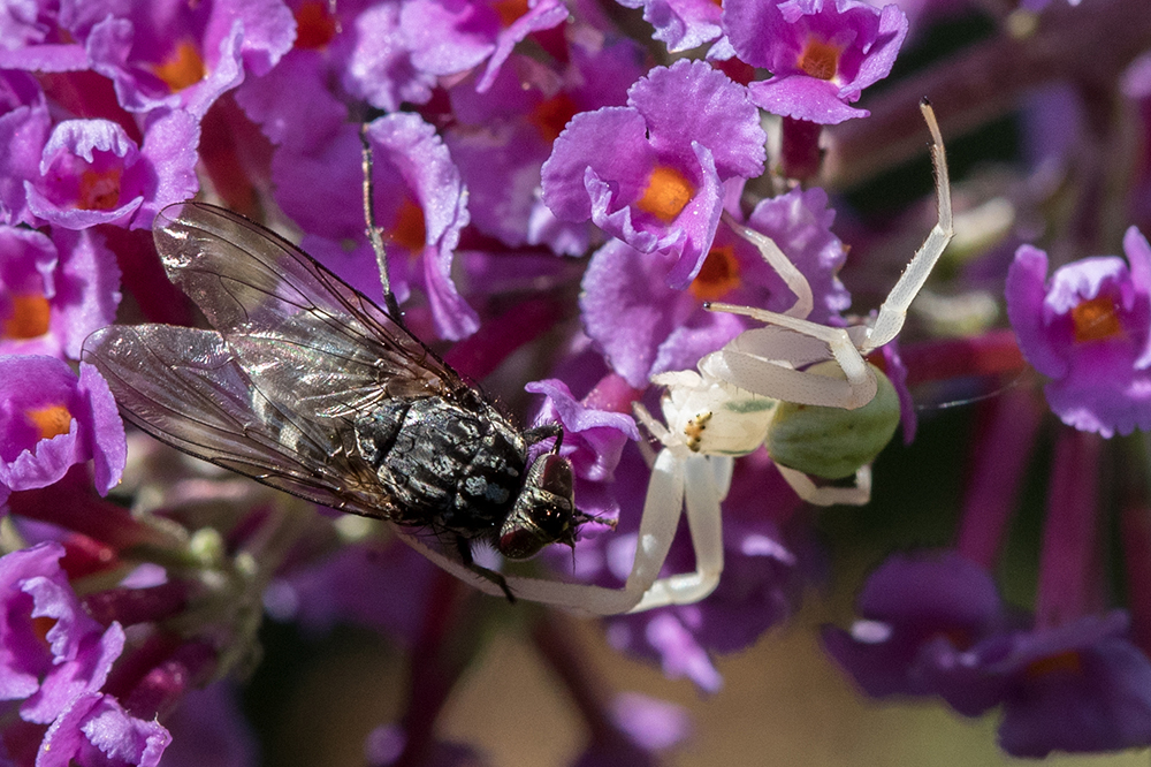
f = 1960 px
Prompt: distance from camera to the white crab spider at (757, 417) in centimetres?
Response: Its depth is about 5.4 centimetres.

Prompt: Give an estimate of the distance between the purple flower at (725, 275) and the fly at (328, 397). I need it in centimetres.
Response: 1.1 centimetres or so.

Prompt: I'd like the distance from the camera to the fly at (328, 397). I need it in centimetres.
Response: Roughly 5.3 centimetres from the viewpoint.

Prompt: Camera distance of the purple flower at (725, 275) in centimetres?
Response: Looks like 5.4 centimetres.

